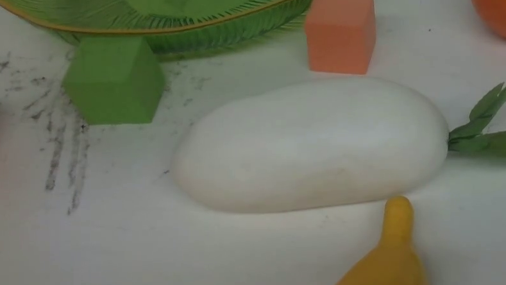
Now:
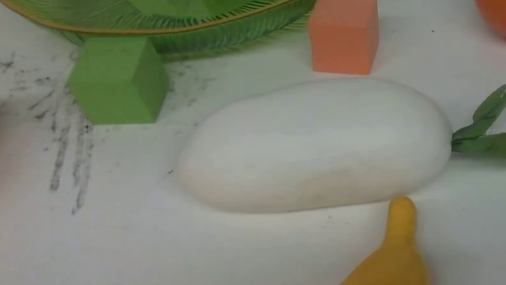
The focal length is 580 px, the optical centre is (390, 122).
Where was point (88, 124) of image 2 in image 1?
[84, 124]
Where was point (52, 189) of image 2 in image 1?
[48, 189]
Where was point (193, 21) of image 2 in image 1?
[190, 21]
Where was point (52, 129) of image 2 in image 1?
[48, 129]
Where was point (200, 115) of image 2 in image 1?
[196, 115]
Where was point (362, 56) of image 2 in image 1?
[358, 55]
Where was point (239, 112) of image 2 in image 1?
[235, 111]
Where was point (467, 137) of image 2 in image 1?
[463, 136]
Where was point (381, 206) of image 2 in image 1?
[377, 205]
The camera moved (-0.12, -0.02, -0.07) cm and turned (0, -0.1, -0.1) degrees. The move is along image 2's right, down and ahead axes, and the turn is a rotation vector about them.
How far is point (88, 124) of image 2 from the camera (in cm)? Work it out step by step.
Match in image 1: (84, 124)
Lens distortion: small
Corrected for the turn = (84, 124) rotated by (0, 0.1, 0.1) degrees = (85, 123)
Parallax in x = 85 − 88 = -3 px, too small to triangulate
Depth by eye ≈ 33.0 cm
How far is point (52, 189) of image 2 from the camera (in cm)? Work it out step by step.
Match in image 1: (48, 189)
Lens distortion: small
Corrected for the turn = (48, 189) rotated by (0, 0.1, 0.1) degrees = (49, 188)
Parallax in x = 49 − 52 = -3 px, too small to triangulate
Depth by eye ≈ 29.6 cm
